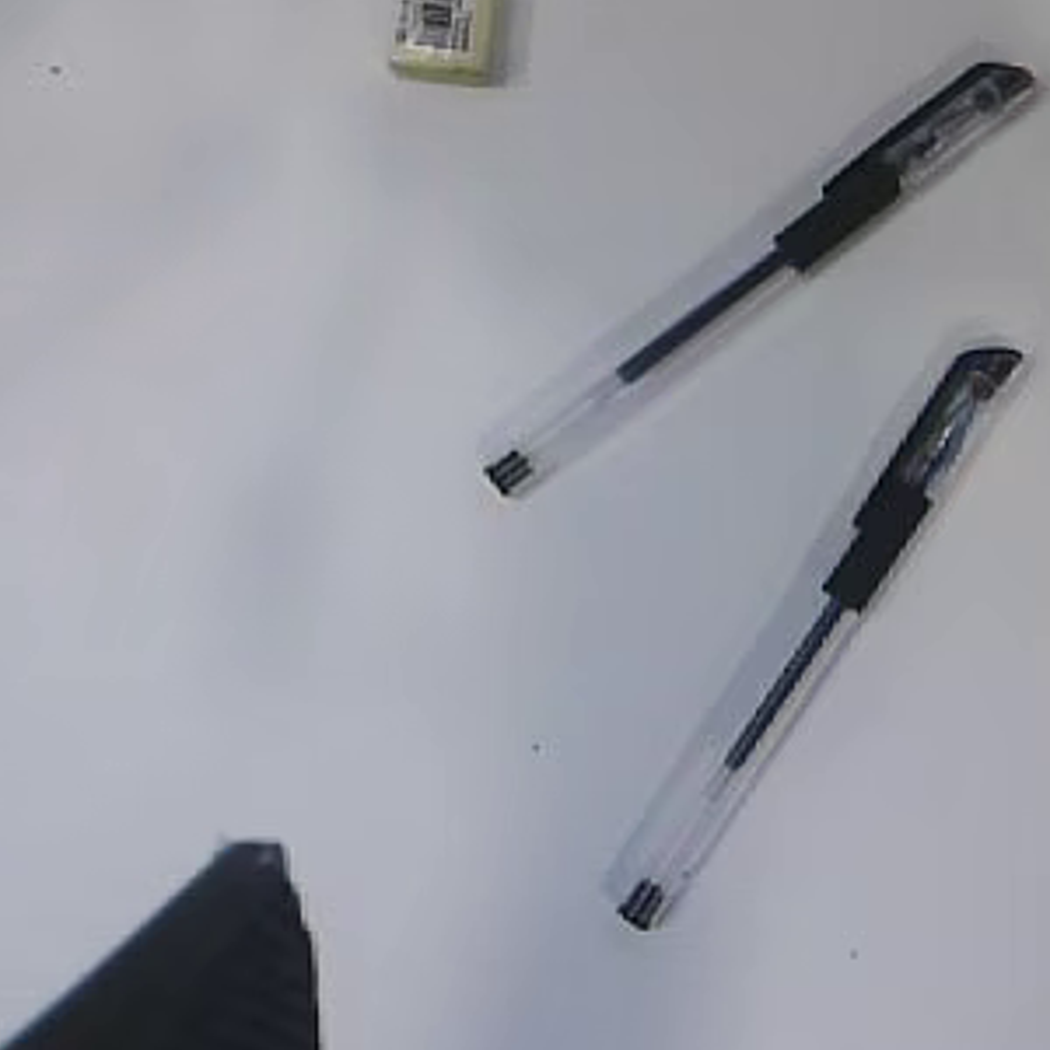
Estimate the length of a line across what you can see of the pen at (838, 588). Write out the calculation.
True size ≈ 14.9 cm
Endpoints: (624, 916), (996, 349)
Size in pixels = √((996 − 624)² + (916 − 349)²) = 678 px
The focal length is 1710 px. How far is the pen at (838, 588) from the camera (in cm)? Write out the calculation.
Depth = focal length × true size ÷ size in pixels = 1710 × 14.9 ÷ 678 = 37.6 cm
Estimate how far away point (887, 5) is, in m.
0.393
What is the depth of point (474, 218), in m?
0.388
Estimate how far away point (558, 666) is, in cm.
37.9
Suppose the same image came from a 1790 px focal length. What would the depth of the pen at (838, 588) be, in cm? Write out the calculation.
Depth = focal length × true size ÷ size in pixels = 1790 × 14.9 ÷ 678 = 39.3 cm
